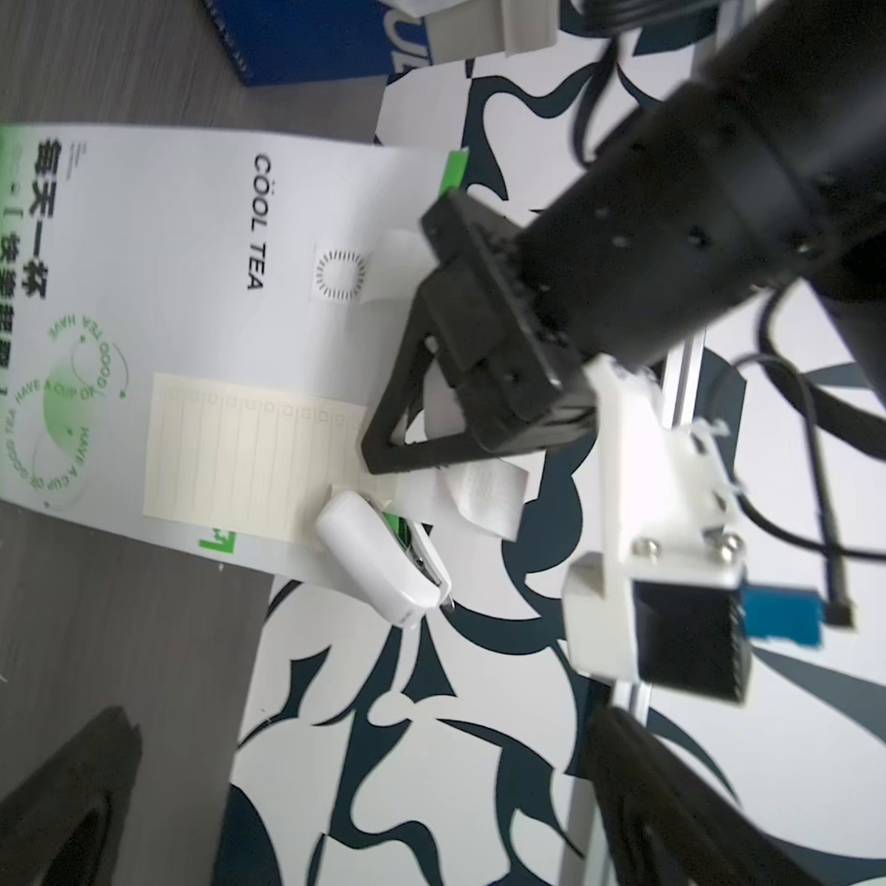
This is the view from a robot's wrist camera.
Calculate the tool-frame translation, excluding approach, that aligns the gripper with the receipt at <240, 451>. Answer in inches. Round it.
left: 3 inches, down: 1 inch
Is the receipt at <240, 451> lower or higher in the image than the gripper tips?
higher
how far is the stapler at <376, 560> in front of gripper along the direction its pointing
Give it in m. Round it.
0.10 meters
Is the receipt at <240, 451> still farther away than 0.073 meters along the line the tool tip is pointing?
yes
